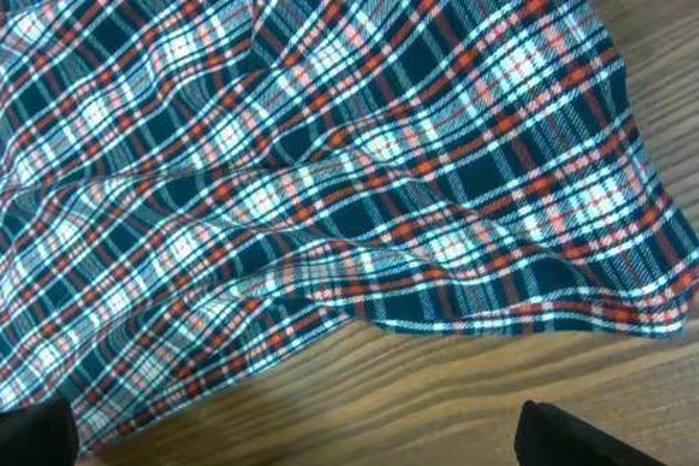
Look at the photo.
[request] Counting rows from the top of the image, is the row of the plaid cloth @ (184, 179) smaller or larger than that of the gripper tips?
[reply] Smaller
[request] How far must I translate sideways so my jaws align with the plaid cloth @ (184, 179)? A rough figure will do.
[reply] Left: 0.08 metres
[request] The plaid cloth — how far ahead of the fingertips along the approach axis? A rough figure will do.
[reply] About 0.22 metres
